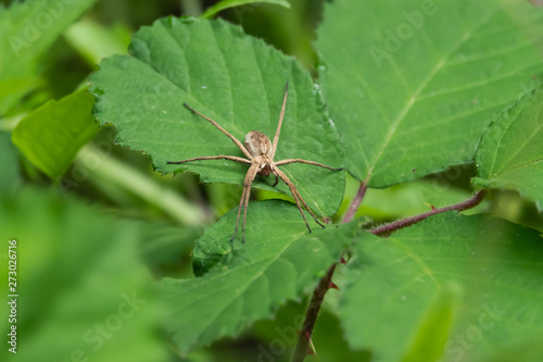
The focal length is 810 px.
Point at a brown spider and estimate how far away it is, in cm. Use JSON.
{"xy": [259, 163], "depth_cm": 20.5}
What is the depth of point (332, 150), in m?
0.201
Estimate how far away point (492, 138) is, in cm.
18.6
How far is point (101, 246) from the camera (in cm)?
13.2
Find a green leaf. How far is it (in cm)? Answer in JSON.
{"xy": [219, 96], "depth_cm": 20.7}
